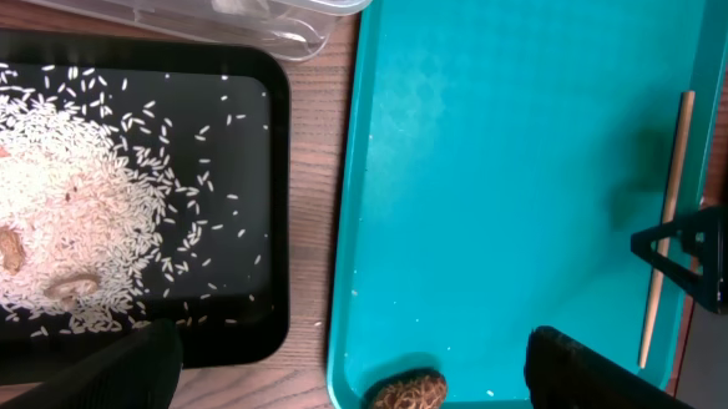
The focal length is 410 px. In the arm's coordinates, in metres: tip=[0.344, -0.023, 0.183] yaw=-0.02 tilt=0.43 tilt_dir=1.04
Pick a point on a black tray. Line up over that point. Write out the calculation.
Black tray: at (0, 358)
Spot straight below the gripper: (293, 223)
Offset right in the picture ≈ -0.175 m
Offset up in the picture ≈ -0.077 m
Picture right, in the arm's axes = (cos(yaw), sin(yaw)) = (cos(-0.02), sin(-0.02)) = (1.000, -0.020)
Picture up, in the arm's axes = (-sin(yaw), cos(yaw)) = (0.020, 1.000)
Move = offset right * picture right + offset up * picture up = -0.175 * (1.000, -0.020) + (-0.077) * (0.020, 1.000) = (-0.177, -0.073) m
New position = tip + move = (0.344, -0.023) + (-0.177, -0.073) = (0.167, -0.096) m
Length of the move = sqrt((-0.177)^2 + (-0.073)^2) = 0.191 m
Lined up before the move (within 0.02 m)? 0.191 >= 0.02, so no
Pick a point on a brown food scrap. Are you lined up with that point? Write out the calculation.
Brown food scrap: at (9, 242)
Spot straight below the gripper: (293, 223)
Offset right in the picture ≈ -0.166 m
Offset up in the picture ≈ -0.006 m
Picture right, in the arm's axes = (cos(yaw), sin(yaw)) = (cos(-0.02), sin(-0.02)) = (1.000, -0.020)
Picture up, in the arm's axes = (-sin(yaw), cos(yaw)) = (0.020, 1.000)
Move = offset right * picture right + offset up * picture up = -0.166 * (1.000, -0.020) + (-0.006) * (0.020, 1.000) = (-0.166, -0.003) m
New position = tip + move = (0.344, -0.023) + (-0.166, -0.003) = (0.178, -0.026) m
Length of the move = sqrt((-0.166)^2 + (-0.003)^2) = 0.166 m
Lined up (within 0.02 m)? 0.166 >= 0.02, so no
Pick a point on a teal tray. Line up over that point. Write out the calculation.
Teal tray: at (526, 67)
Spot straight below the gripper: (293, 223)
Offset right in the picture ≈ 0.175 m
Offset up in the picture ≈ 0.116 m
Picture right, in the arm's axes = (cos(yaw), sin(yaw)) = (cos(-0.02), sin(-0.02)) = (1.000, -0.020)
Picture up, in the arm's axes = (-sin(yaw), cos(yaw)) = (0.020, 1.000)
Move = offset right * picture right + offset up * picture up = 0.175 * (1.000, -0.020) + 0.116 * (0.020, 1.000) = (0.177, 0.113) m
New position = tip + move = (0.344, -0.023) + (0.177, 0.113) = (0.521, 0.090) m
Length of the move = sqrt(0.177^2 + 0.113^2) = 0.210 m
Lined up before the move (within 0.02 m)? 0.210 >= 0.02, so no
